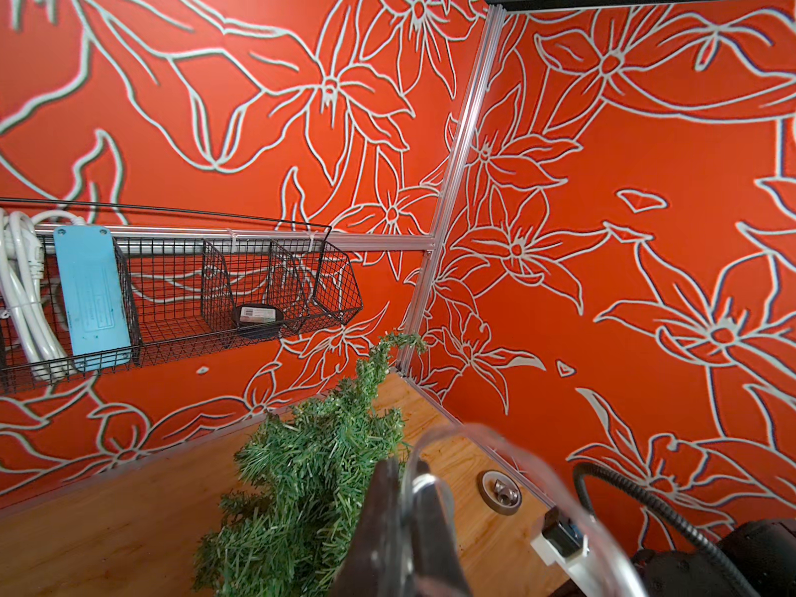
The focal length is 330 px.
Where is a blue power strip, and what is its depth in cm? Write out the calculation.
Location: (82, 243)
Endpoints: (81, 225), (104, 367)
Span in pixels = sqrt((104 - 81)**2 + (367 - 225)**2) = 144 px
Actual span ~ 16.0 cm
Distance from the camera = focal length * actual span / span in pixels = 330 * 16.0 / 144 = 36.7 cm
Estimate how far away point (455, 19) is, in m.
0.731
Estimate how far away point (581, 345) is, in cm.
73.9
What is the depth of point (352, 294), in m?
0.837
